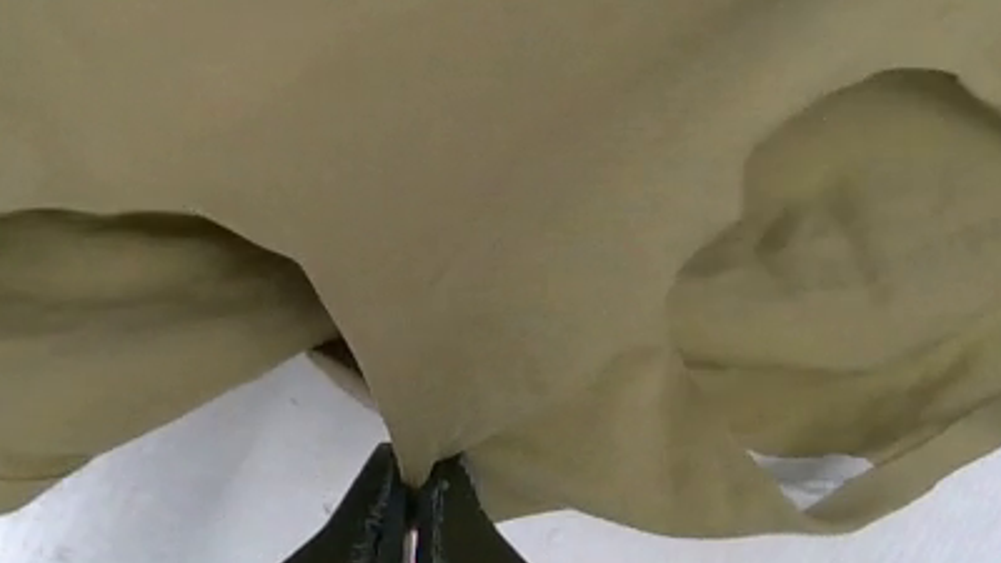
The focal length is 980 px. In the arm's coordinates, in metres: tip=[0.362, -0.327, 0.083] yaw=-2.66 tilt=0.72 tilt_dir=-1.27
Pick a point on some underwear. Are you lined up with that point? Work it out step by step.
Underwear: pixel (464, 103)
Going straight down, the gripper lands at: (394, 374)
Gap right in the picture ≈ 0.016 m
Gap up in the picture ≈ 0.054 m
Picture right, in the arm's axes = (cos(yaw), sin(yaw)) = (cos(-2.66), sin(-2.66)) = (-0.886, -0.463)
Picture up, in the arm's axes = (-sin(yaw), cos(yaw)) = (0.463, -0.886)
Move = gap right × picture right + gap up × picture up = 0.016 × (-0.886, -0.463) + 0.054 × (0.463, -0.886) = (0.011, -0.055) m
New position = tip + move = (0.362, -0.327) + (0.011, -0.055) = (0.373, -0.382) m
Distance to move = √(0.011² + (-0.055)²) = 0.056 m
Lined up (within 0.02 m)? 0.056 ≥ 0.02, so no
